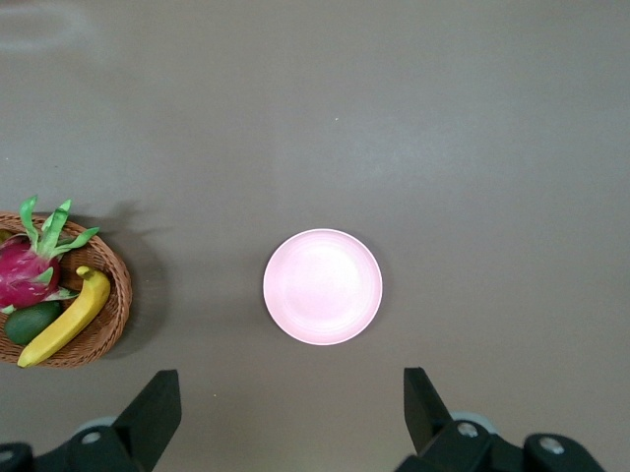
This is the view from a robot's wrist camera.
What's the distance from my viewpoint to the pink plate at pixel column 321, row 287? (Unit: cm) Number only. 64.3
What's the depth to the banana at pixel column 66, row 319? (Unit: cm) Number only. 60.4
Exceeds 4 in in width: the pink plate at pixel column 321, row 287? Yes.
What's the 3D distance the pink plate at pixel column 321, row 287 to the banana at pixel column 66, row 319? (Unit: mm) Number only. 413
